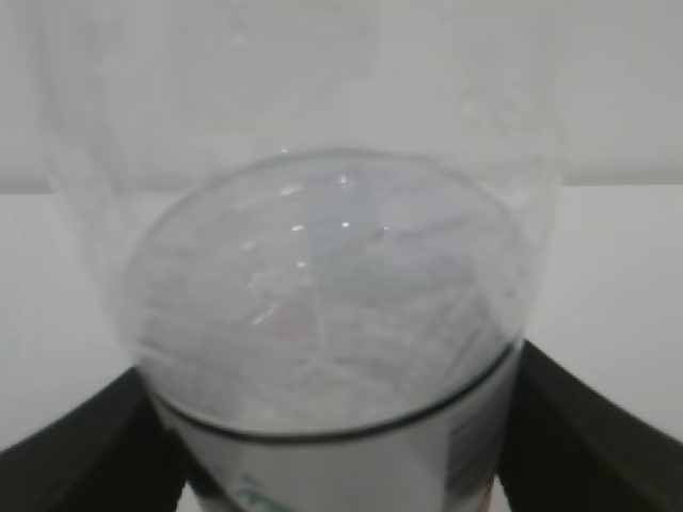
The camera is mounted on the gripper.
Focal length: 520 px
What's the 3D distance the spot at pixel (621, 65) to the spot at pixel (69, 480)?
(a) 54 cm (b) 31 cm
Answer: b
Which lies at the greater depth: the spot at pixel (621, 65) or the spot at pixel (580, 364)?
(a) the spot at pixel (621, 65) (b) the spot at pixel (580, 364)
Answer: a
For the spot at pixel (155, 191) and the spot at pixel (69, 480), how much farther from the camera is the first?
(a) 38 cm (b) 27 cm
Answer: b
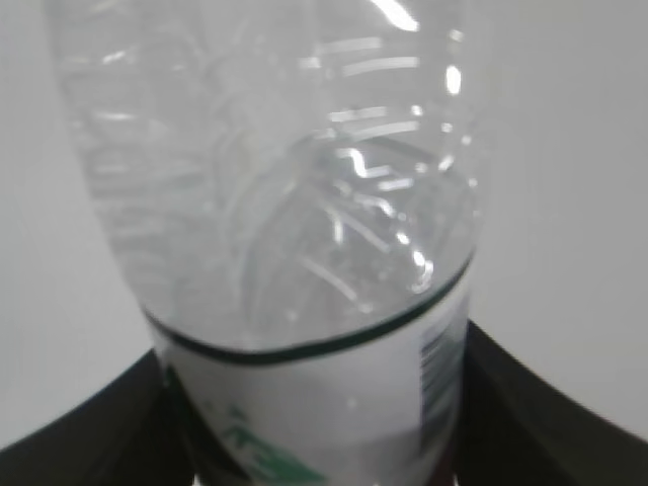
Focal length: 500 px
What's the 3D distance the spot at pixel (555, 134) to the spot at pixel (594, 26)?
(a) 6 cm (b) 13 cm
Answer: a
Which lies at the greater depth: the spot at pixel (30, 140) or the spot at pixel (601, 347)?
(a) the spot at pixel (601, 347) (b) the spot at pixel (30, 140)
Answer: b
